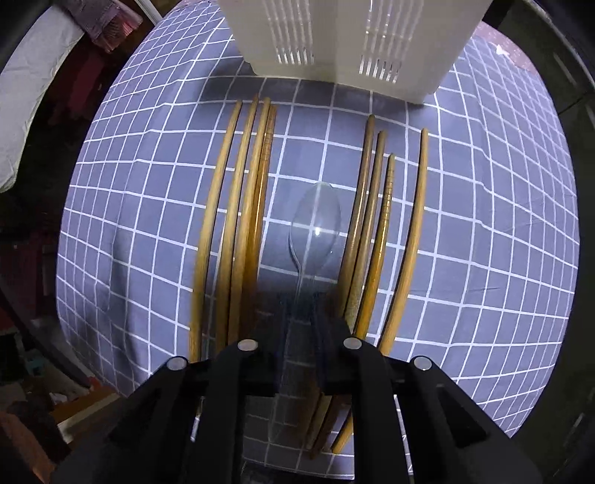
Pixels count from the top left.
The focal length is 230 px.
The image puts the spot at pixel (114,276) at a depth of 5.7 inches.
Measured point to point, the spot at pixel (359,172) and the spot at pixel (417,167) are 1.5 inches apart.
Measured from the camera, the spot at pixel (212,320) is 5.3 inches away.
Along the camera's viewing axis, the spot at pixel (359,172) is 5.0 inches out.
